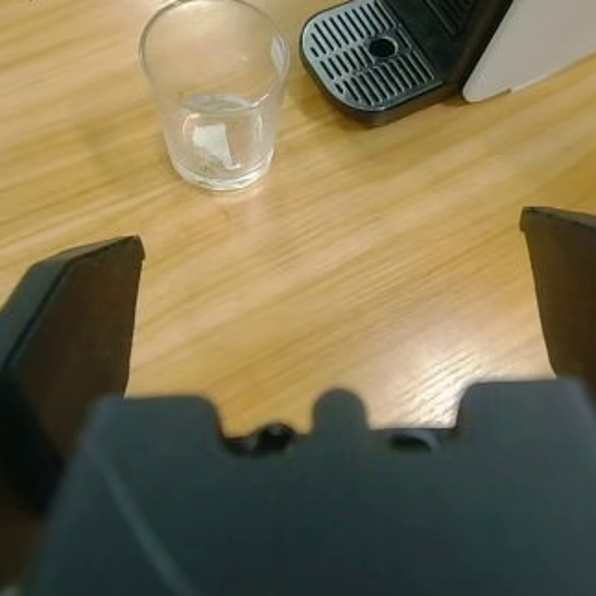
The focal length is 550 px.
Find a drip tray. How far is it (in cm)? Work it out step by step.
Pixel: (360, 54)
Edges: (326, 9), (405, 111)
Size in pixels = √((405 - 326)² + (111 - 9)²) = 129 px
True size ≈ 8.8 cm
Depth = focal length · true size / size in pixels = 550 · 8.8 / 129 = 37.5 cm
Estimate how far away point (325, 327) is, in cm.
31.7
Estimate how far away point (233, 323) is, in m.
0.31
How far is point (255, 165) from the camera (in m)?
0.32
